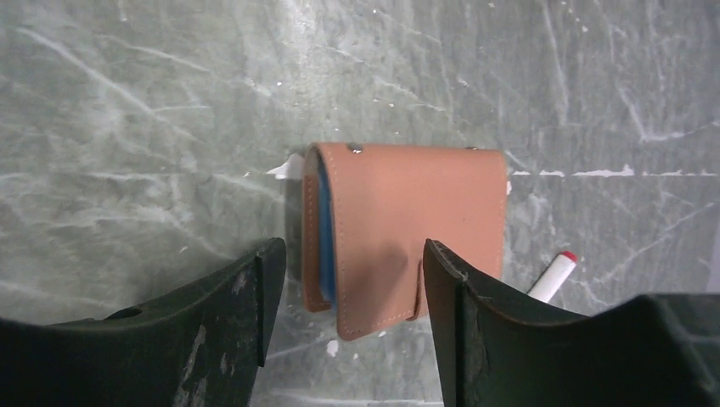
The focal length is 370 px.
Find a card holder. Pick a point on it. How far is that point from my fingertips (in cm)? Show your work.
Where the fingertips would meet: at (352, 248), depth ≈ 14.9 cm
Card holder: at (393, 195), depth ≈ 15.2 cm
Forward = object depth - fingertip depth = 15.2 - 14.9 = 0.3 cm
Right of the fingertips ≈ 1.7 cm
Down from the fingertips ≈ -2.1 cm
Distance = √(forward² + right² + down²) = √(0.3² + 1.7² + (-2.1)²) = 2.7 cm
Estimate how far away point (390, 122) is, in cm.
17.6
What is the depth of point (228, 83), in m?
0.135
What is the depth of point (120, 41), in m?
0.116
